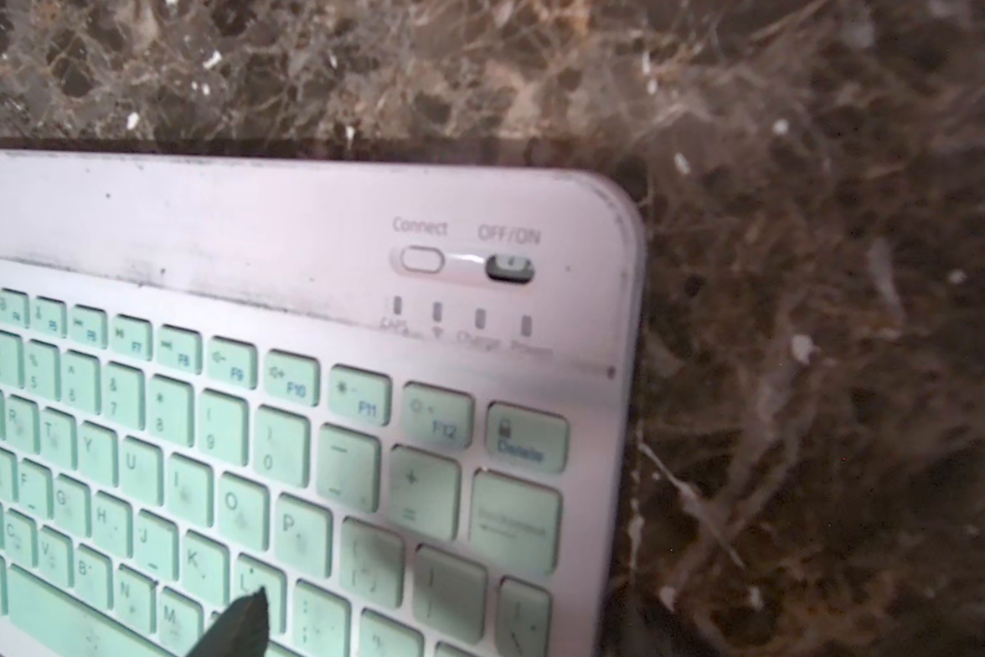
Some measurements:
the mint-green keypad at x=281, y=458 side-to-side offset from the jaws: left: 33mm
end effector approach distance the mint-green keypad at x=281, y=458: 26mm
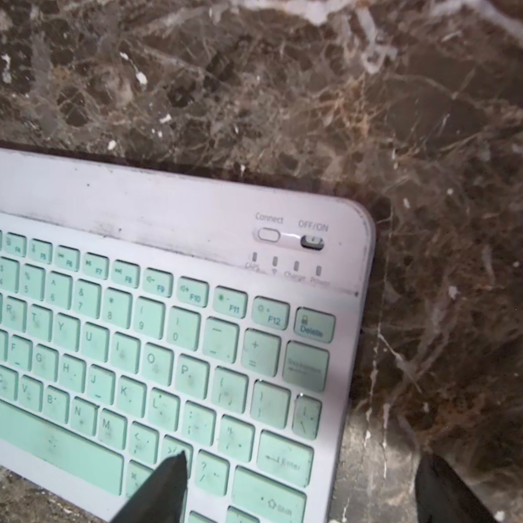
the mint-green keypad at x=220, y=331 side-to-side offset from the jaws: left: 31mm
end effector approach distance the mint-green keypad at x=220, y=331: 49mm
